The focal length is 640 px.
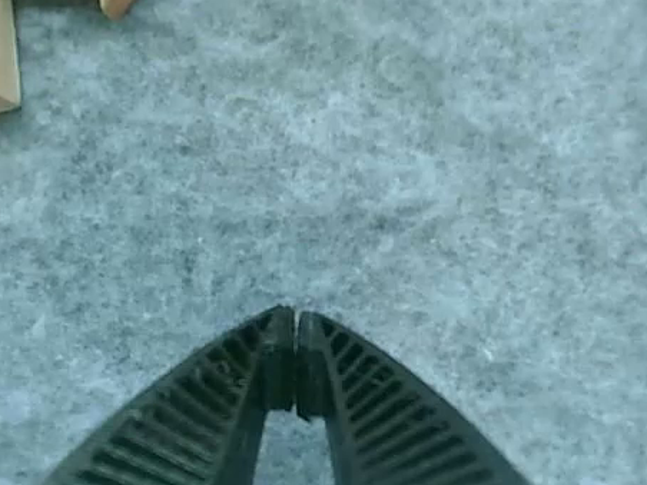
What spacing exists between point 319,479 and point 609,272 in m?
0.074

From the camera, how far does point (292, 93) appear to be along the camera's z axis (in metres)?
0.146

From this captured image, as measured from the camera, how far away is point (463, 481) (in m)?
0.086

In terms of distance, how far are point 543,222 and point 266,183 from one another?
61 millimetres

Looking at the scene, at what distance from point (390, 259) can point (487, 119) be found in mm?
38

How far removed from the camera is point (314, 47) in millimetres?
146

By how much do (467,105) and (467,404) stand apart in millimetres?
64

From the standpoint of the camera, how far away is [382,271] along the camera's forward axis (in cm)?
14.0

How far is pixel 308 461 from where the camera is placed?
137 millimetres

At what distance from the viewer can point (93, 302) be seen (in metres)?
0.147

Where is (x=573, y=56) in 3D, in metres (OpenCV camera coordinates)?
(0.055, -0.041, 0.139)

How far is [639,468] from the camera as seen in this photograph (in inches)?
5.11

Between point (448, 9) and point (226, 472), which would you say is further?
point (448, 9)

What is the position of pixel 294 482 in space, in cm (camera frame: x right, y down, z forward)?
(-0.6, 5.0, 13.7)

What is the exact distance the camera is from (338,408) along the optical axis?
0.326 ft

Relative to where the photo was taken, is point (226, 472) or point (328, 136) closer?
point (226, 472)

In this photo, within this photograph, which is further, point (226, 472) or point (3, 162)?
point (3, 162)

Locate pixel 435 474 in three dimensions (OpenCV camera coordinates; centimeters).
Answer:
(1.5, 3.0, 8.7)

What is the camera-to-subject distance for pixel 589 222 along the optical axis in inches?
5.33

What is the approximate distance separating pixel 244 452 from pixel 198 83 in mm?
86

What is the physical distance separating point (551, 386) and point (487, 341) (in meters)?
0.015

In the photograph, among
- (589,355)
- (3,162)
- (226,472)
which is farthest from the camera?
(3,162)

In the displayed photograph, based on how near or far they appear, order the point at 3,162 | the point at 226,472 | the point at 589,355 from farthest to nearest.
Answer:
the point at 3,162 → the point at 589,355 → the point at 226,472
